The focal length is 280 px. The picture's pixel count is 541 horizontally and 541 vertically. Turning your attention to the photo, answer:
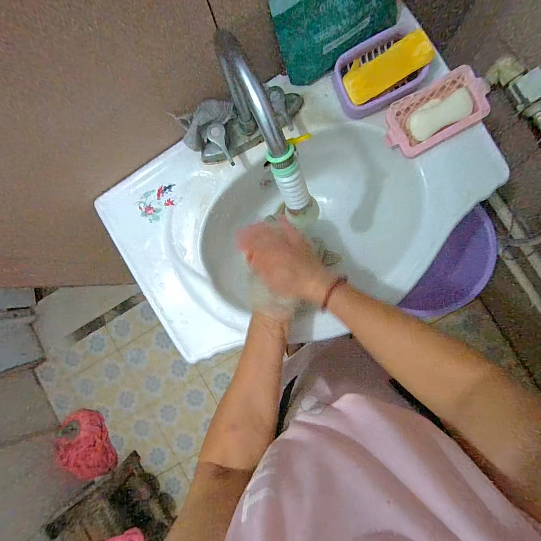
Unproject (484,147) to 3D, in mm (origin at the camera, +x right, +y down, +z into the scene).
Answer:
(321, -185, 421)

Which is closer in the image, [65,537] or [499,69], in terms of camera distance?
[499,69]

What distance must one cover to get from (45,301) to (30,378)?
0.35 metres

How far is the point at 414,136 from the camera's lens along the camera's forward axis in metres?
0.43

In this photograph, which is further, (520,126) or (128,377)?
(128,377)

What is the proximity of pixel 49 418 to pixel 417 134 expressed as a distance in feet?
5.84

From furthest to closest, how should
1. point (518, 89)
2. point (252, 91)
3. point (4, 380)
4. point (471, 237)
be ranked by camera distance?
point (4, 380), point (471, 237), point (518, 89), point (252, 91)

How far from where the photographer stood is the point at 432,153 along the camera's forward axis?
43.7 centimetres

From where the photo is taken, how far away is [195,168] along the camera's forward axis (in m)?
0.47

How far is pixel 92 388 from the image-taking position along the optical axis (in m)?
1.29

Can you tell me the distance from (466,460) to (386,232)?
0.36 m

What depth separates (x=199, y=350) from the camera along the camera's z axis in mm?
476

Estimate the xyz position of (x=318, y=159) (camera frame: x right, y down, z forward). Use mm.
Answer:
(94, -218, 552)

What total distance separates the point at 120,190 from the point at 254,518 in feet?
1.59

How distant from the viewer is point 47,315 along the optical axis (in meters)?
1.33

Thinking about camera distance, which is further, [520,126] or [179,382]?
[179,382]

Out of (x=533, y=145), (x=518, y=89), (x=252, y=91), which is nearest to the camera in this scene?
(x=252, y=91)

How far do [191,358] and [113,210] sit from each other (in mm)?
286

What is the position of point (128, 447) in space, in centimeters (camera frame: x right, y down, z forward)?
(-63.5, 79.4, 125.8)

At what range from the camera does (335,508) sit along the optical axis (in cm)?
20.7

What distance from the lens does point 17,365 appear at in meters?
1.23

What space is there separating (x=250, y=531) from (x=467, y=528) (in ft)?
0.46

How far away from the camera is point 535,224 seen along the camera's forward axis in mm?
655
